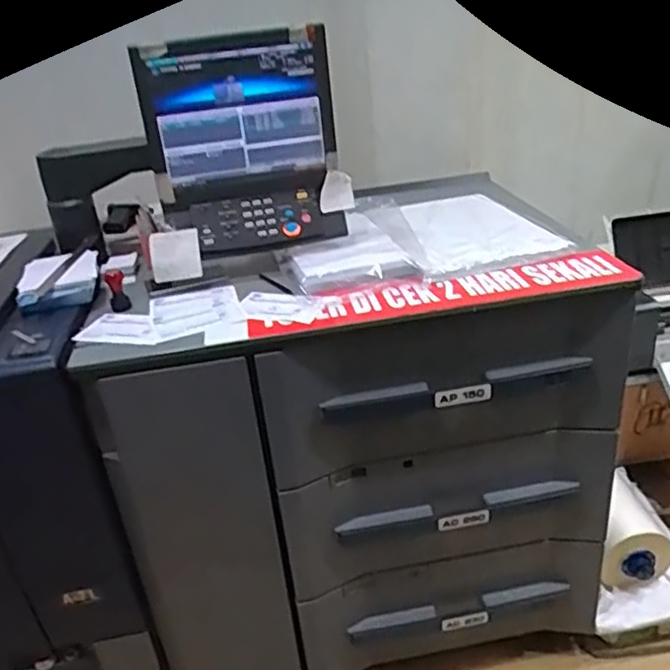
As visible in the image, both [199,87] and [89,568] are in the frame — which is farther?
[89,568]

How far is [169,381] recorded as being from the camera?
3.555 ft

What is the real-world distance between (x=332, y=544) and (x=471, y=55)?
1559mm

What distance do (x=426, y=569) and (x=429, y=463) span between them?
0.29 metres

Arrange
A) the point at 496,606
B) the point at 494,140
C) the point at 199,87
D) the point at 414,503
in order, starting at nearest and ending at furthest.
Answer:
the point at 199,87
the point at 414,503
the point at 496,606
the point at 494,140

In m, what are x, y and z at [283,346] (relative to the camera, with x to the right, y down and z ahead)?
(-0.087, 0.020, 1.090)

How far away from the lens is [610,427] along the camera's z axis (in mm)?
1313

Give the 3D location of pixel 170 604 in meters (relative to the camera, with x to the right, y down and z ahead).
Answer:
(-0.341, 0.559, 1.353)

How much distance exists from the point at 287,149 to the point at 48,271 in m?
0.55

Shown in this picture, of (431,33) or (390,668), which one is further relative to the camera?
(431,33)

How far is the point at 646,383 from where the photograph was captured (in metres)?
1.96

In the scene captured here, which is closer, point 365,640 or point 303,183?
point 303,183

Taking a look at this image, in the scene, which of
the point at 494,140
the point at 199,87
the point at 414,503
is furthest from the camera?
the point at 494,140

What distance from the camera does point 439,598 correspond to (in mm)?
1478

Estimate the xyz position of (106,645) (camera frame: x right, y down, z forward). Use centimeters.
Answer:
(-49.0, 66.4, 139.6)

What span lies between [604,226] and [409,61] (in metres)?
0.85

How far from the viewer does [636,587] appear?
1.65 metres

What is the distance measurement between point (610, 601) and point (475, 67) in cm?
160.4

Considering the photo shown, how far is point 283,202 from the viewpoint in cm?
129.2

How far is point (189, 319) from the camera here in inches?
46.19

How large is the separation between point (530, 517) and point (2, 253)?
4.248 feet

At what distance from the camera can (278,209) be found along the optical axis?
128.9 centimetres

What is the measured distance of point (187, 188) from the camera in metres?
1.24
